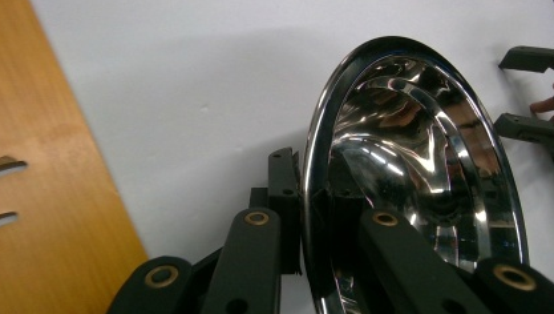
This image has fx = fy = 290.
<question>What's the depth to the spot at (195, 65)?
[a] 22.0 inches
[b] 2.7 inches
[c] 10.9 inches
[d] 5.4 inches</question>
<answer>[d]</answer>
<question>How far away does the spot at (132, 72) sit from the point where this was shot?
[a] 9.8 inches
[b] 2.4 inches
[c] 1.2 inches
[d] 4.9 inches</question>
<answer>[d]</answer>
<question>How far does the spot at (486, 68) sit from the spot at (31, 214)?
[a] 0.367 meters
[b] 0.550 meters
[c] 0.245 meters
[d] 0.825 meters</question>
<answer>[a]</answer>
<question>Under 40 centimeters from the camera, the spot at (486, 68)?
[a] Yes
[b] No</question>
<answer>[a]</answer>
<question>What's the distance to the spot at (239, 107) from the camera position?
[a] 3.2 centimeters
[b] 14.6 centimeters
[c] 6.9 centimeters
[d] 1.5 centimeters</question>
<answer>[b]</answer>
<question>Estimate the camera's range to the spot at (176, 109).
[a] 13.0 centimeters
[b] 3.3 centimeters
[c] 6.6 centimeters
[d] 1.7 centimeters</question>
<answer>[a]</answer>
